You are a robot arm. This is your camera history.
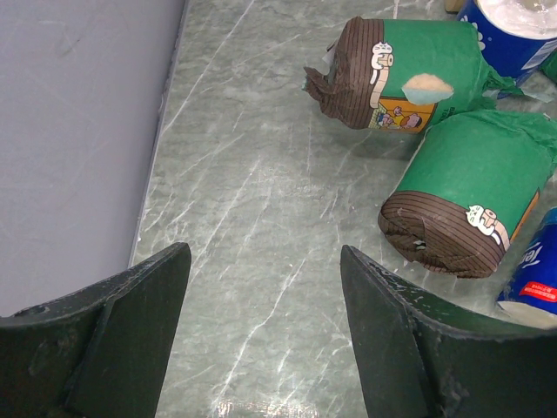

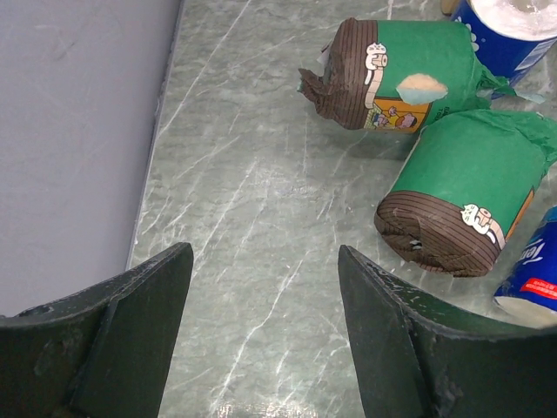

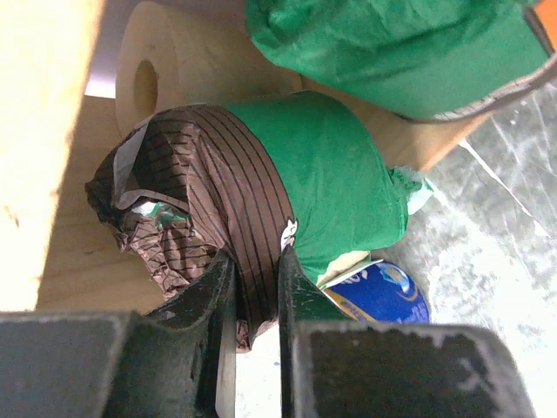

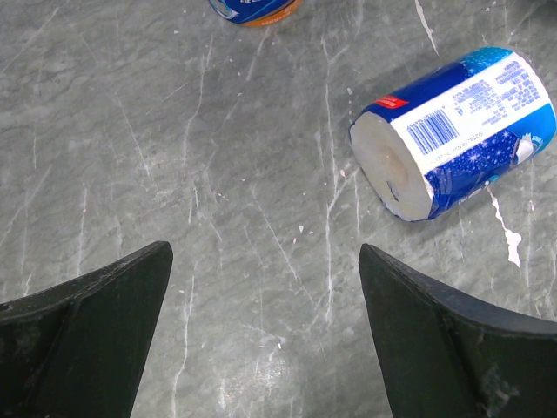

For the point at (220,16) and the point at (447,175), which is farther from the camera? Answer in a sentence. That's the point at (220,16).
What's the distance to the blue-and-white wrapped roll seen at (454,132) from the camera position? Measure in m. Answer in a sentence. The blue-and-white wrapped roll seen at (454,132) sits about 0.231 meters away.
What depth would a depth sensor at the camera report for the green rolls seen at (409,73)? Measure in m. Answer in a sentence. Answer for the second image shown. The depth is 0.318 meters.
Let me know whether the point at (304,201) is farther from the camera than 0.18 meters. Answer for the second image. yes
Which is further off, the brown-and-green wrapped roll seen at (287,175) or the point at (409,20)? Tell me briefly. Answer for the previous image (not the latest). Looks like the brown-and-green wrapped roll seen at (287,175).
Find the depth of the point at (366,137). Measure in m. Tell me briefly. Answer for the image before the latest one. Estimated at 0.180 meters.
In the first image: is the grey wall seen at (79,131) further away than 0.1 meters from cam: yes
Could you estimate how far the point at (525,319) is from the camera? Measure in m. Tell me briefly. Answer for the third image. 0.242 meters or so.
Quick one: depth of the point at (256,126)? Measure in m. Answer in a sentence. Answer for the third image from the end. The point at (256,126) sits about 0.426 meters away.
